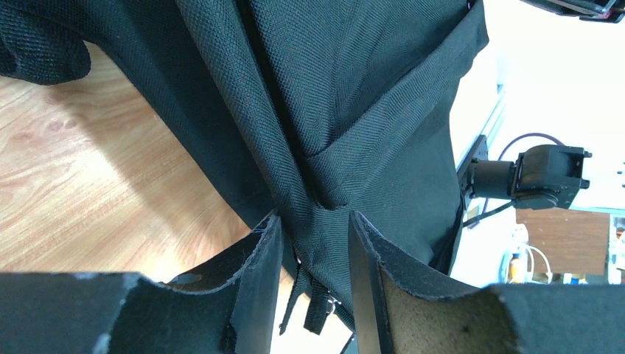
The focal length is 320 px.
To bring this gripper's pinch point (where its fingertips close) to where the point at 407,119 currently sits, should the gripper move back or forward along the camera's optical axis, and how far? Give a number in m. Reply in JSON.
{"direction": "forward", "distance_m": 0.034}

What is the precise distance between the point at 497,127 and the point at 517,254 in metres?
0.435

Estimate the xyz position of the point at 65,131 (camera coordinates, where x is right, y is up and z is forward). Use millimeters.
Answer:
(-107, 20, 133)

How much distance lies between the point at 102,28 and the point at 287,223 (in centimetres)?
10.8

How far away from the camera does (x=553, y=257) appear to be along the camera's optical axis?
2.448 metres

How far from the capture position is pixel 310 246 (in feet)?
0.525

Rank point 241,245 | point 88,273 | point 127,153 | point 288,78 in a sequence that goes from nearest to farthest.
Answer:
1. point 88,273
2. point 241,245
3. point 288,78
4. point 127,153

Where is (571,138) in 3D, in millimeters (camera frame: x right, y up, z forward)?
(545, 90, 677)

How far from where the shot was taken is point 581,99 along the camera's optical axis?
2.060 ft

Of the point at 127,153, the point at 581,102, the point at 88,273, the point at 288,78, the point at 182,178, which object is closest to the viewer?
the point at 88,273

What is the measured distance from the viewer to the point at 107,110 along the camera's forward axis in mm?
144

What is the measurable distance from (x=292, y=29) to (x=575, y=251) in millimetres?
2983

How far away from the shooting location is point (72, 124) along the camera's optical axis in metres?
0.134

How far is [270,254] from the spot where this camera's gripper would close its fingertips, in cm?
5.0

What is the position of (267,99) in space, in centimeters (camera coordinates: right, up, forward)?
(-1.9, 3.1, 12.1)

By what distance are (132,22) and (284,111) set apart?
69 mm

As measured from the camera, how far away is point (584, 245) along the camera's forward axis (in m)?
2.275

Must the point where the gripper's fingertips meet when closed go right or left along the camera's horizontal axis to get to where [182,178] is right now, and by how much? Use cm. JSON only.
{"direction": "left", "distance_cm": 7.2}

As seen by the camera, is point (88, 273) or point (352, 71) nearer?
point (88, 273)

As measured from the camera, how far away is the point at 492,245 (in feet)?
2.314

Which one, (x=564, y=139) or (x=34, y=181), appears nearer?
(x=34, y=181)

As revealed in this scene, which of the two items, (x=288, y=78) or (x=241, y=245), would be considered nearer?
(x=241, y=245)

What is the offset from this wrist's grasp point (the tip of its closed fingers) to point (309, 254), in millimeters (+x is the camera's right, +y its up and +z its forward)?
(-3, -20, 12)

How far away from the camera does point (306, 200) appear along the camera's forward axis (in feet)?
0.490

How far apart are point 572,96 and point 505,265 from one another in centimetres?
42.4

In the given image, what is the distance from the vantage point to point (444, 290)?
6.5 cm

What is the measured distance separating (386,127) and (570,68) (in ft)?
2.159
